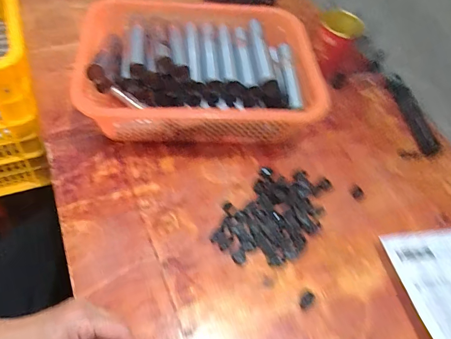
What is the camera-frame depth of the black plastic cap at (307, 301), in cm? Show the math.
Opposite edges: (306, 290), (306, 310)
Actual span parallel to the image plane: about 2.2 cm
Span in pixels = 310 - 290 = 20 px
Focal length: about 360 px
Distance from the camera = focal length * actual span / span in pixels = 360 * 2.2 / 20 = 39.6 cm
